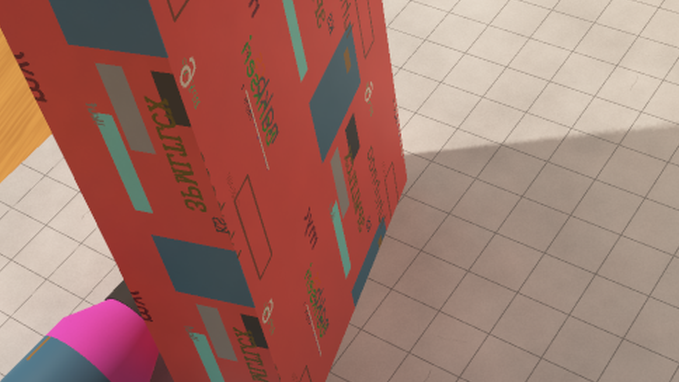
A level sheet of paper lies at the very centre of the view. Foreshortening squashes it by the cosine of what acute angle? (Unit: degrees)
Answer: 42 deg
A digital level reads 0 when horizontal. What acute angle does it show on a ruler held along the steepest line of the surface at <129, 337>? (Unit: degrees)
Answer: 49 deg
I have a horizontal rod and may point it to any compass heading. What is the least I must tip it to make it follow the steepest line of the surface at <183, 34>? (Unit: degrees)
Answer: 90 deg
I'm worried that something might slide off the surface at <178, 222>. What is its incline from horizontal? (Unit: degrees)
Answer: 90 deg
